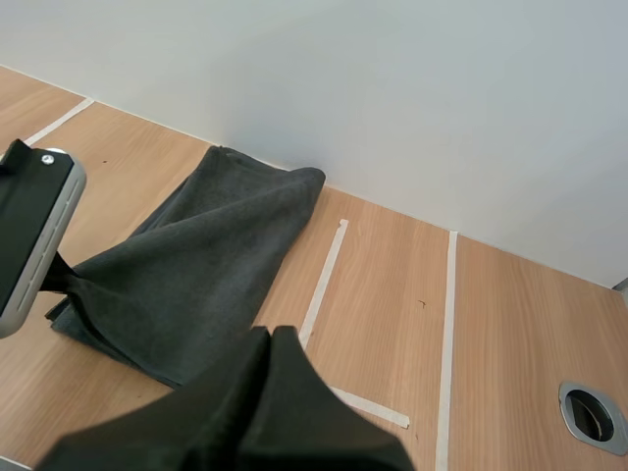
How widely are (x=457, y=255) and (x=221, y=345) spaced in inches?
14.04

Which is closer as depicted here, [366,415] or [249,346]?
[249,346]

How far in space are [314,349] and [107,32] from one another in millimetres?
503

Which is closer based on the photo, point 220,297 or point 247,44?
point 220,297

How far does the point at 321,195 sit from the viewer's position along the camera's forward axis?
57.2 cm

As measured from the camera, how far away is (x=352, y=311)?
45.1 cm

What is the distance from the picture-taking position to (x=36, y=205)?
223 mm

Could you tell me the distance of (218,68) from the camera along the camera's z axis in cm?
50.6

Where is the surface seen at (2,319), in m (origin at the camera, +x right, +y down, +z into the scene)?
(-0.166, 0.042, 0.198)

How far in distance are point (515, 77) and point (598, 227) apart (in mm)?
250

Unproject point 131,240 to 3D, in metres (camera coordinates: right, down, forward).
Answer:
(-0.211, 0.002, 0.429)

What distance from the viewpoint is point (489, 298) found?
51.0cm

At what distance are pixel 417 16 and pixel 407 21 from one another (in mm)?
11

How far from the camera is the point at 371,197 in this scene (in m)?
0.584

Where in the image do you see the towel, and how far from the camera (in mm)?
(201, 269), 427 mm

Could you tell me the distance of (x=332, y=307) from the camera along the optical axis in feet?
1.475

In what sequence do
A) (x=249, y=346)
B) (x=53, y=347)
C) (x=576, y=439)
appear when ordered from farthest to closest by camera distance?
(x=576, y=439) → (x=53, y=347) → (x=249, y=346)

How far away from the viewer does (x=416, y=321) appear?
0.462 metres
